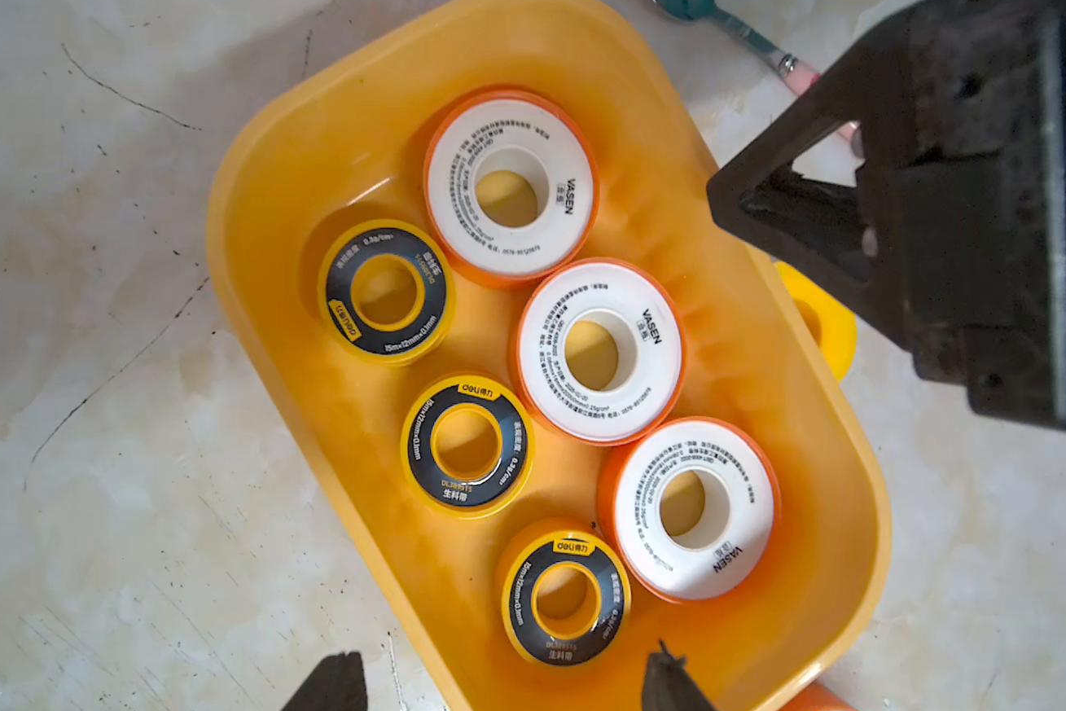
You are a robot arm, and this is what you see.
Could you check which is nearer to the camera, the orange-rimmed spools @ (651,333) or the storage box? storage box
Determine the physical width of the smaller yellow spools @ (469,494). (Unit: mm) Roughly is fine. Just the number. 52
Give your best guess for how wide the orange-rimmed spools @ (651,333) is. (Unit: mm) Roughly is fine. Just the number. 66
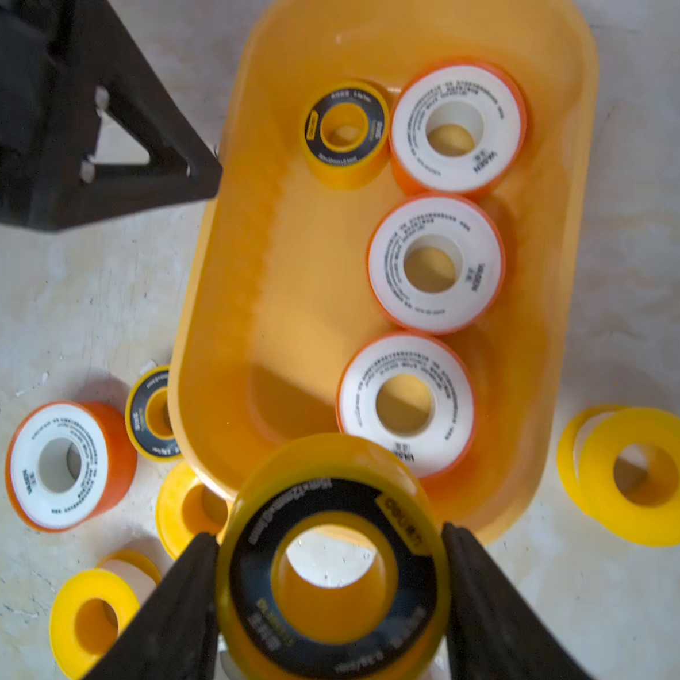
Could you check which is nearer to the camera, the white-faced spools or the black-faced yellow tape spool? black-faced yellow tape spool
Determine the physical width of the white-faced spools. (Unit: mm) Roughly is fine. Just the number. 71
